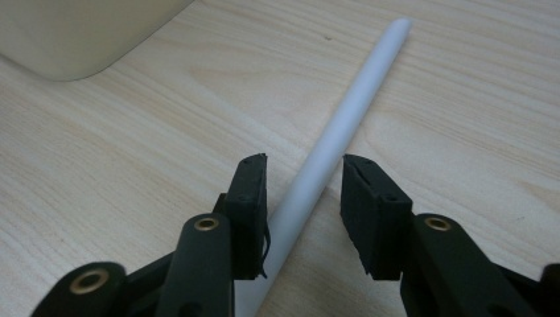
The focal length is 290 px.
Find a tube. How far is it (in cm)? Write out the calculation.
Location: (350, 112)
Opposite edges: (305, 158), (332, 173)
Apparent size = sqrt((332 - 305)^2 + (173 - 158)^2) = 31 px
Actual size: about 1.3 cm
Depth = focal length * actual size / apparent size = 290 * 1.3 / 31 = 12.2 cm
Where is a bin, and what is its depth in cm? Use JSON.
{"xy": [73, 33], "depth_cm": 12.9}
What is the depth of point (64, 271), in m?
0.102
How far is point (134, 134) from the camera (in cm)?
13.0
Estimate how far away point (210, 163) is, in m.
0.122
